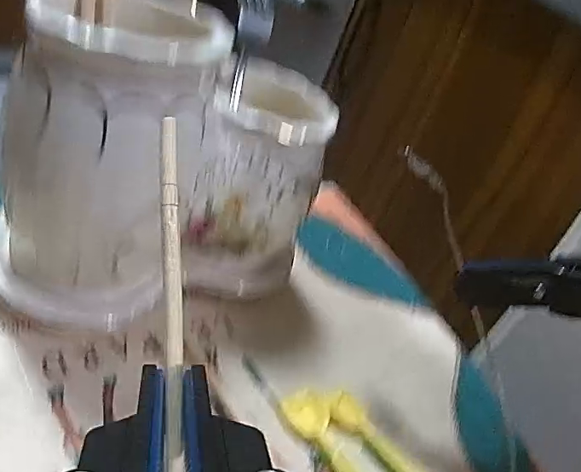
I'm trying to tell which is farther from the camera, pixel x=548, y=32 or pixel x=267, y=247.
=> pixel x=548, y=32
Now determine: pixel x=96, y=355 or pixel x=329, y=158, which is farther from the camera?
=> pixel x=329, y=158
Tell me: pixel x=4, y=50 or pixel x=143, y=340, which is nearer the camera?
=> pixel x=143, y=340
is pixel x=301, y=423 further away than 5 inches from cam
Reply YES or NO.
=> YES
